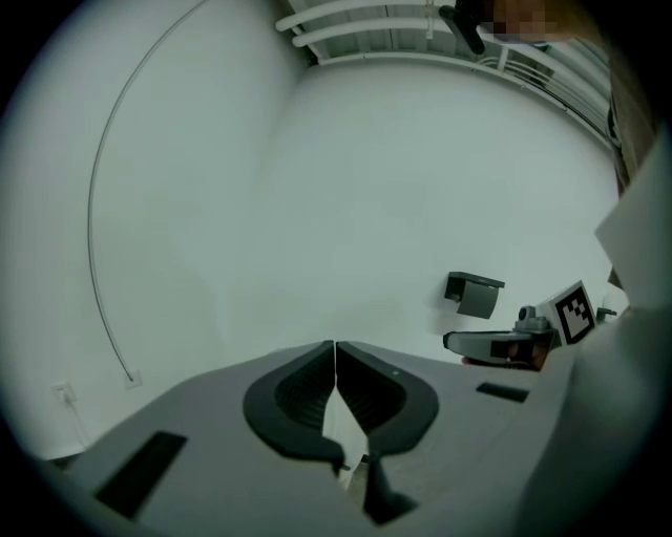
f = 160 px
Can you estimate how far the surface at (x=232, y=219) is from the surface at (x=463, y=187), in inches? 44.2 in.
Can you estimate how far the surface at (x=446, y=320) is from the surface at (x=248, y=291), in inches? 37.3 in.
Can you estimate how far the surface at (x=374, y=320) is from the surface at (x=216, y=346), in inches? 36.0 in.
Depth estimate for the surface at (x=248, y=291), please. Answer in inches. 31.6 in.
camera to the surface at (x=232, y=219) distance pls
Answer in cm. 76.1 cm.
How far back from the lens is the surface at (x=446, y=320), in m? 0.513 m.
